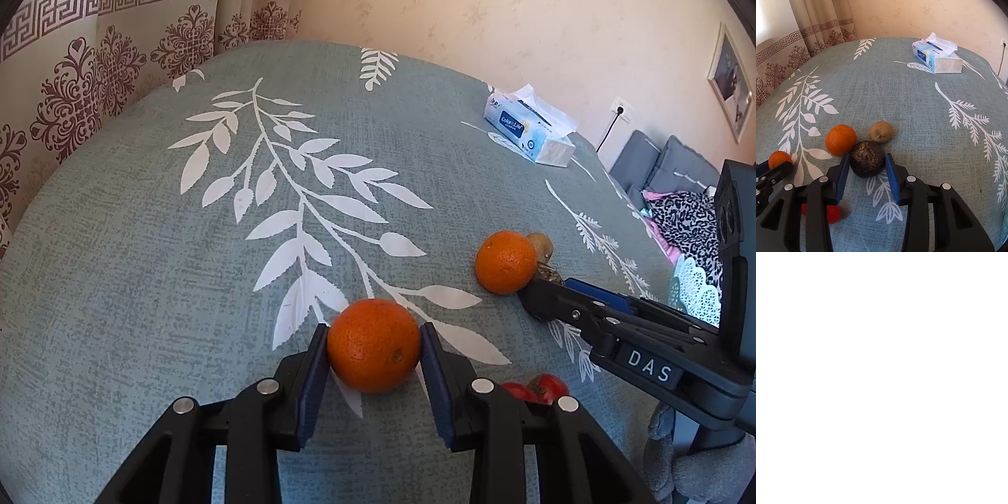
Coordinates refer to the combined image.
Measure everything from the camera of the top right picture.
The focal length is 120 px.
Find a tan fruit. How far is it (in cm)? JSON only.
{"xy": [880, 132], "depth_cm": 13.5}
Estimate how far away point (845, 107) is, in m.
0.201
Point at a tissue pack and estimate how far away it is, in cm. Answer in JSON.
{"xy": [937, 56], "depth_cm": 18.3}
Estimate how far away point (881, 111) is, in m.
0.179
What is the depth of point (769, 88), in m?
0.338
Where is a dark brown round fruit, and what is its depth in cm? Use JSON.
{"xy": [867, 162], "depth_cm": 10.8}
